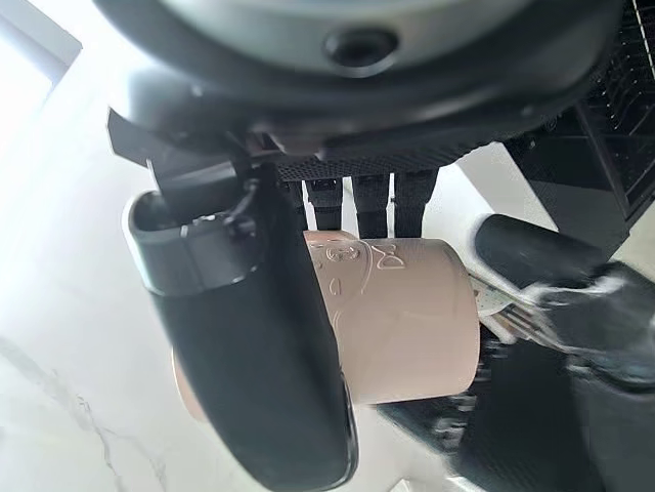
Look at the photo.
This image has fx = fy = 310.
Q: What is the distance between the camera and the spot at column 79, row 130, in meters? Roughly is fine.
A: 0.60
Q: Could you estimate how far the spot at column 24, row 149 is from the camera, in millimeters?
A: 589
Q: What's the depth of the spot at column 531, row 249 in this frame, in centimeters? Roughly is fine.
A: 10
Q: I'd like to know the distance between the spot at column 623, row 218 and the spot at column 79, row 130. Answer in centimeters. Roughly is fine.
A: 95
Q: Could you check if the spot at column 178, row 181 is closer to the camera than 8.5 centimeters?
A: Yes
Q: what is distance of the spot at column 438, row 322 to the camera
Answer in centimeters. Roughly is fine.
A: 10
